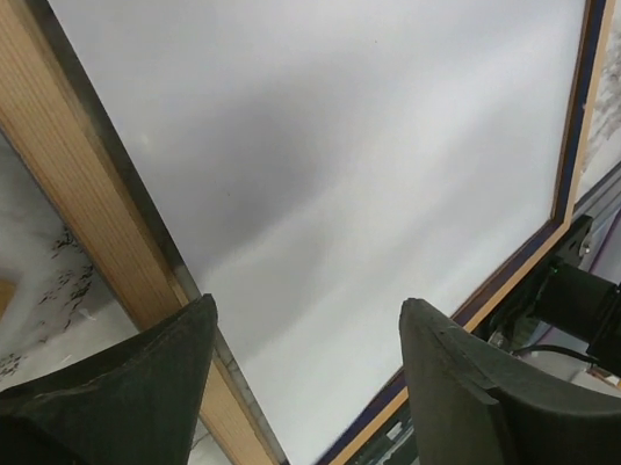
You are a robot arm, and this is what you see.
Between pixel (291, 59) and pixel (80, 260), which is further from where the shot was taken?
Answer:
Farther: pixel (291, 59)
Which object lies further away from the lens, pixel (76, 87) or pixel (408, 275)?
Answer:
It's pixel (408, 275).
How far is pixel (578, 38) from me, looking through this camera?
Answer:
Maybe 309 millimetres.
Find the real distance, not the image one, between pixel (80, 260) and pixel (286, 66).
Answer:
I get 96 millimetres.
